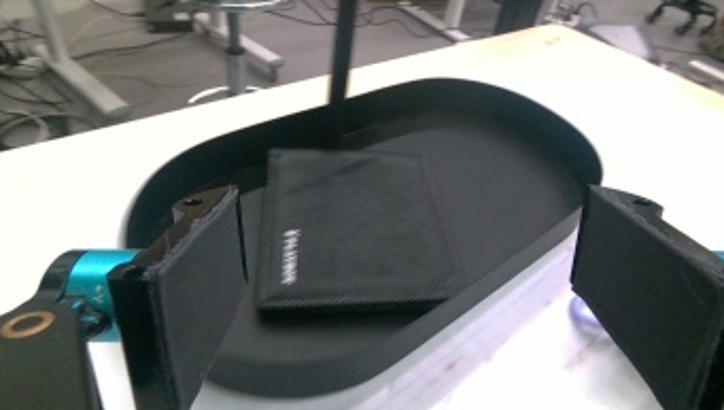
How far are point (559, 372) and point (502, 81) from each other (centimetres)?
The straight-line distance between point (559, 372) and point (502, 81) is 30 cm.
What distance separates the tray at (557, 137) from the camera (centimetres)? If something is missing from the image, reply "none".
The distance from the camera to the tray at (557, 137) comes out to 33 cm.
